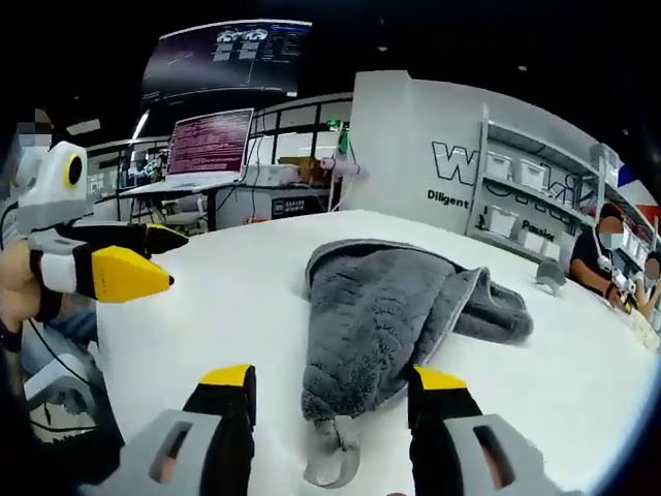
From the camera's viewpoint, the farther of the spot at 331,357 and the spot at 396,307 is the spot at 396,307.
Between the towel at 392,310 and the spot at 461,159, the one that comes first in depth is the towel at 392,310.
Along the optical axis, the spot at 360,132 is offset behind the spot at 458,134 by 48.2 centimeters.
Between the spot at 335,414 and the spot at 376,116, the more distant from the lens is the spot at 376,116.
